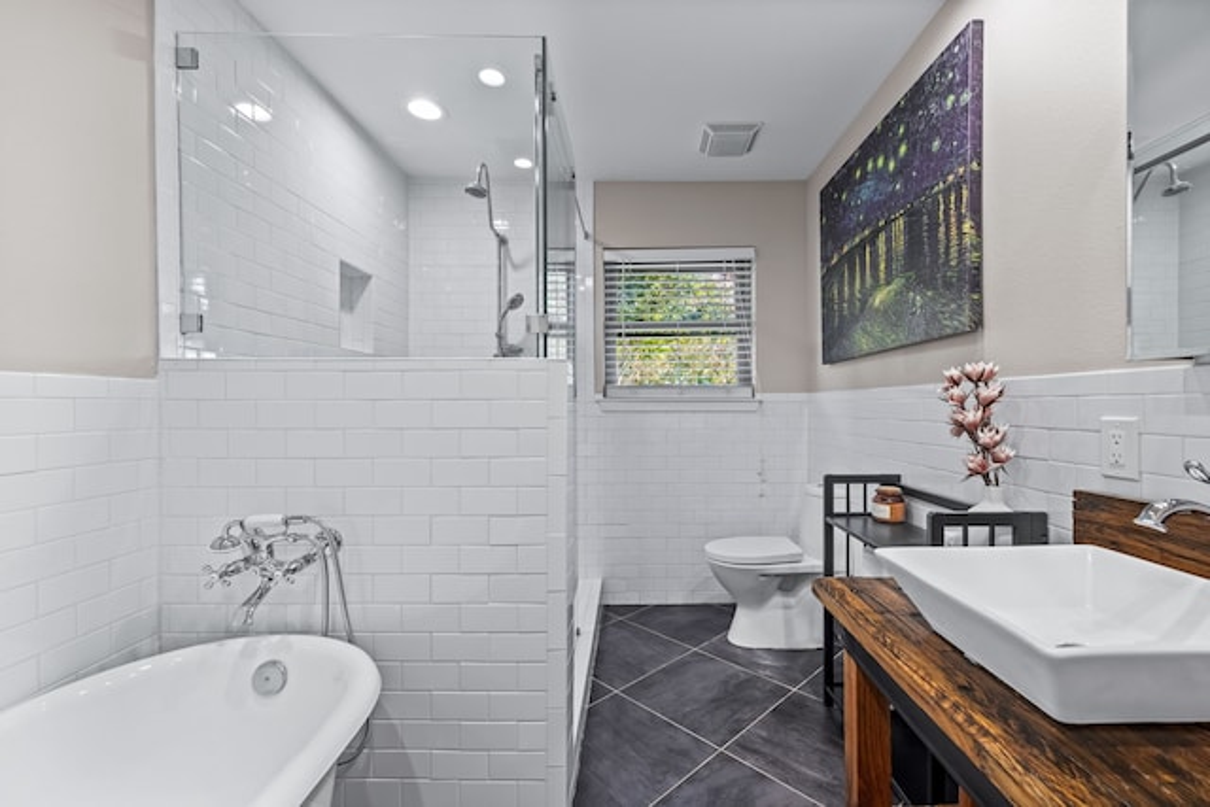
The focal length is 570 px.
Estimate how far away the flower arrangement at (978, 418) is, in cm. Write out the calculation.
Endpoints: (965, 364), (998, 487)
True size ~ 36.2 cm
Size in the image = sqrt((998 - 965)**2 + (487 - 364)**2) = 127 px
Distance = focal length * true size / size in the image = 570 * 36.2 / 127 = 162.5 cm
